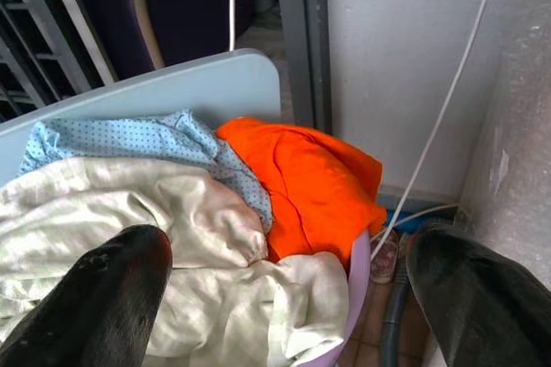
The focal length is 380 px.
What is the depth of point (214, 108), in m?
0.458
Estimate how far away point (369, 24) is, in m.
0.761
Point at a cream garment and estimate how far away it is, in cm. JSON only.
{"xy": [241, 318], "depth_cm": 32.1}
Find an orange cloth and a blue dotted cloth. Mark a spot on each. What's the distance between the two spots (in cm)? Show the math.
Orange cloth: pixel (320, 182), depth: about 35.6 cm
Blue dotted cloth: pixel (175, 138), depth: about 40.8 cm
Difference in the image plane: about 15.7 cm
Depth difference = 40.8 - 35.6 = 5.2 cm
Distance = sqrt(difference in the image plane^2 + depth difference^2) = sqrt(15.7^2 + 5.2^2) = 16.5 cm
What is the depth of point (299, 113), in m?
0.902
